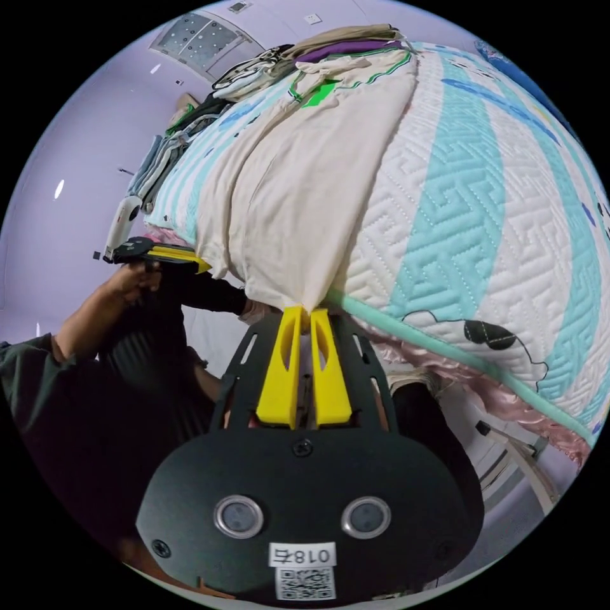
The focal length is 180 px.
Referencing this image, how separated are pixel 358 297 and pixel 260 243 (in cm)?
11.2

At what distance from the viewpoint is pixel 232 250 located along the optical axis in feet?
0.689

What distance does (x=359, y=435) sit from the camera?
0.047 metres

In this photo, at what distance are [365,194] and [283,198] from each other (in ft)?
0.242

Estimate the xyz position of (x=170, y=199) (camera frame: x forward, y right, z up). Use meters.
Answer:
(0.358, -0.373, 0.309)

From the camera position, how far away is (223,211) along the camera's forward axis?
0.641ft

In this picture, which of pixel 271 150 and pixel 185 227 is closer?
pixel 271 150

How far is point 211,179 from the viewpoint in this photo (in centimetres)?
21.9

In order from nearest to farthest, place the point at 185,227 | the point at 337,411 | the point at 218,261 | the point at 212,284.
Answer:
the point at 337,411 < the point at 218,261 < the point at 185,227 < the point at 212,284

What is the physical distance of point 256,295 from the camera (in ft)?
0.653

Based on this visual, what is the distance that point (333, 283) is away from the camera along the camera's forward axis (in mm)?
148

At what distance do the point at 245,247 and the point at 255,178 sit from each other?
80 mm

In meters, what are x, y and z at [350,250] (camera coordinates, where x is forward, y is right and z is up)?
(0.129, 0.035, 0.046)

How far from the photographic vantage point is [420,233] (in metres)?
0.095

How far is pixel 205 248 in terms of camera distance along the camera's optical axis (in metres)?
0.254

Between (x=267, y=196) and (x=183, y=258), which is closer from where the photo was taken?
(x=267, y=196)

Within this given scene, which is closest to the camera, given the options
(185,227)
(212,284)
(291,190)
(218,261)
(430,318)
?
(430,318)

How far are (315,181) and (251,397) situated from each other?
158mm

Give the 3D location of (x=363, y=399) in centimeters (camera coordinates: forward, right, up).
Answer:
(6.4, 2.3, -3.5)

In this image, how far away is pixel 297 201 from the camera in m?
0.138

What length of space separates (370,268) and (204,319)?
1.127 metres

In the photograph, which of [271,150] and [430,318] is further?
[271,150]

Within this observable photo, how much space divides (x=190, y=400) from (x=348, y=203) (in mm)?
352
